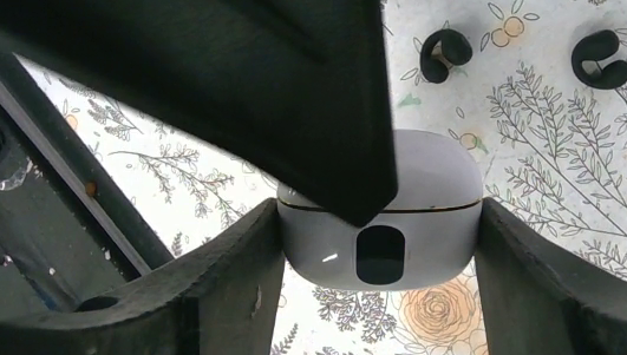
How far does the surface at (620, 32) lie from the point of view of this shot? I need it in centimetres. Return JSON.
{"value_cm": 20.9}
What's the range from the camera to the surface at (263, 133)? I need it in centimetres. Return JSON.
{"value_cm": 9.0}
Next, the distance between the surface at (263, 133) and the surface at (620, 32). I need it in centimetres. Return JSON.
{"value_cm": 19.7}
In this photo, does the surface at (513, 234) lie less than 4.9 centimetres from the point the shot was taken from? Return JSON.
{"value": false}
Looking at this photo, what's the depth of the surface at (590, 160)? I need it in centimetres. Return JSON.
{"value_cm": 22.3}
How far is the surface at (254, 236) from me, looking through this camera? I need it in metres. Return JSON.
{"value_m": 0.112}
